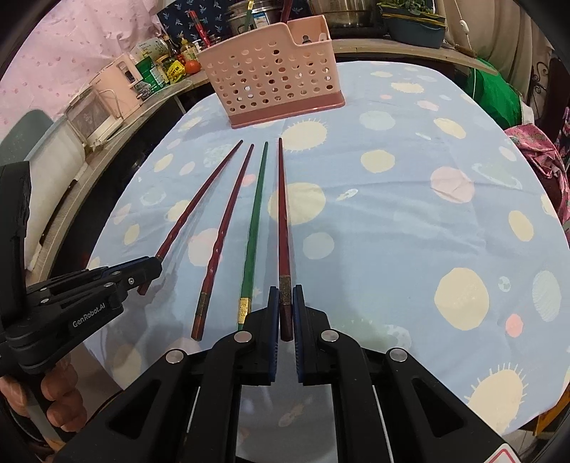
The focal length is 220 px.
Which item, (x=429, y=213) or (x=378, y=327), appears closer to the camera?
(x=378, y=327)

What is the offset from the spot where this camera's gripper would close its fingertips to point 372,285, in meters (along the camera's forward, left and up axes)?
(0.012, -0.058, 0.005)

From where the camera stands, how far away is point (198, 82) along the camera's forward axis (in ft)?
1.821

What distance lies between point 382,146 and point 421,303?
166 millimetres

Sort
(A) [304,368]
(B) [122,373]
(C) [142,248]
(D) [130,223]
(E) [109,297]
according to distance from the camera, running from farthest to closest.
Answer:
(D) [130,223], (C) [142,248], (B) [122,373], (E) [109,297], (A) [304,368]

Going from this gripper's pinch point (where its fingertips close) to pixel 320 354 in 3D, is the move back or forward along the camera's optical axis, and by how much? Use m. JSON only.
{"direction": "back", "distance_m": 0.056}

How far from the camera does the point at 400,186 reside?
174 mm

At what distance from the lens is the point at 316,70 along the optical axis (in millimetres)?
231

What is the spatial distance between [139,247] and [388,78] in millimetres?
504

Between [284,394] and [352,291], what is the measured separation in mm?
83

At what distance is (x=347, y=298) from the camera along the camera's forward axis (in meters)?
0.142

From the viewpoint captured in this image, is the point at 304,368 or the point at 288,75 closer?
the point at 304,368

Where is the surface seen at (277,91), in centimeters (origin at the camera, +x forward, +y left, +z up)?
(26.1, 1.3, 20.8)

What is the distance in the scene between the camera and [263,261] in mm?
175

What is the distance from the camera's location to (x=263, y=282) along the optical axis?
0.165m

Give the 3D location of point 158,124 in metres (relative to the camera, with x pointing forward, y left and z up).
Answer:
(0.596, 0.446, 0.399)

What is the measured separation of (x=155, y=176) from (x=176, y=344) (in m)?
0.292

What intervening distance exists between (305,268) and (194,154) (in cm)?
27.1

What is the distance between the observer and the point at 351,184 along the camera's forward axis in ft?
0.628

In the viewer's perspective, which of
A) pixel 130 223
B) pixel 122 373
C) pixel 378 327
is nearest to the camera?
pixel 378 327

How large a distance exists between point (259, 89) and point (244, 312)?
0.286 m

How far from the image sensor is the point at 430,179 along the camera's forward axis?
0.168 meters

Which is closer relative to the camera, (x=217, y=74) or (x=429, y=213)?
(x=429, y=213)

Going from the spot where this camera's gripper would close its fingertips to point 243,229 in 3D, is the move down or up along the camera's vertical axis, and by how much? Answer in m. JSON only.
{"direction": "up", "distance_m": 0.046}

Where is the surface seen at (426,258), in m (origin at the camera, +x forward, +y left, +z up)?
(0.137, -0.102, -0.014)

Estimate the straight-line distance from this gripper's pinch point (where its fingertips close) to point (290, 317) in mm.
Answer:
14

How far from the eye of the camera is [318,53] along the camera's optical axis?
0.209 metres
